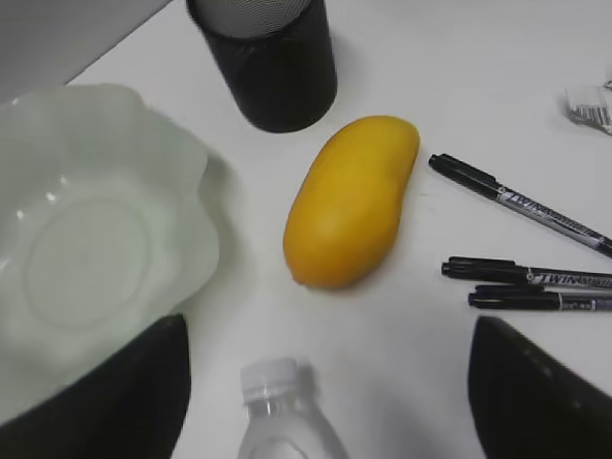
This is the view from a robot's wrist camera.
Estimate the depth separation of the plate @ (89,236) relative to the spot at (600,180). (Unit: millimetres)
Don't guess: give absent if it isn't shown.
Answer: 54 millimetres
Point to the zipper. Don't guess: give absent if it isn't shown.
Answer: absent
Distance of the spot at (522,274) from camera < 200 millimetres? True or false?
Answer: false
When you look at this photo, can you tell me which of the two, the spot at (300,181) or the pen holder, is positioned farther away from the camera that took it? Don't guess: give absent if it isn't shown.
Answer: the spot at (300,181)
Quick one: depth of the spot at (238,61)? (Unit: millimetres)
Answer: 299 millimetres
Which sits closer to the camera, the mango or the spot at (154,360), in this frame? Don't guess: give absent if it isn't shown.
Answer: the spot at (154,360)
